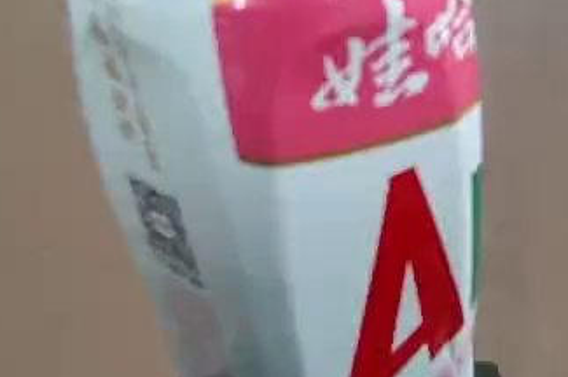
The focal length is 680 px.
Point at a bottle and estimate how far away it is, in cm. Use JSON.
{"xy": [271, 32], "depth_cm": 6.5}
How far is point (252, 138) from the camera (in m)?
0.07
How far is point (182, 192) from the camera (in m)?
0.08
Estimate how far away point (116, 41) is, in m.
0.07
